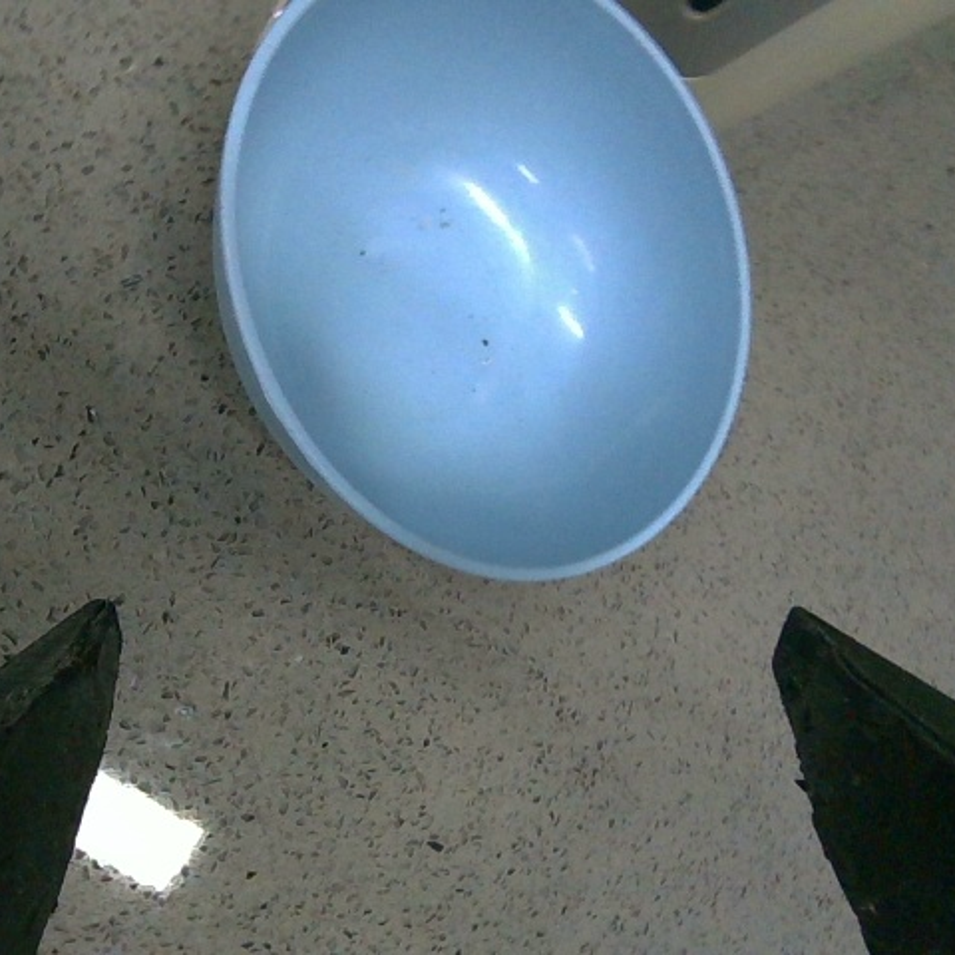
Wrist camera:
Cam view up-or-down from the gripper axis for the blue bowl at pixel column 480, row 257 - up
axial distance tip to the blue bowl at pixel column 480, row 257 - 14.8 cm
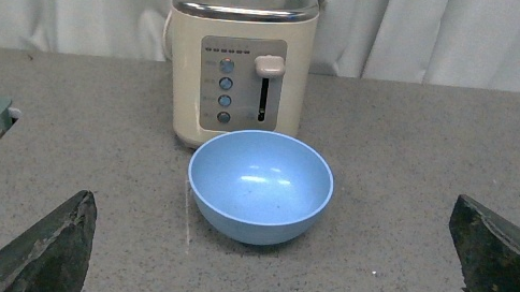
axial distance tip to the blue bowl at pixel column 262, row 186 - 28.9 cm
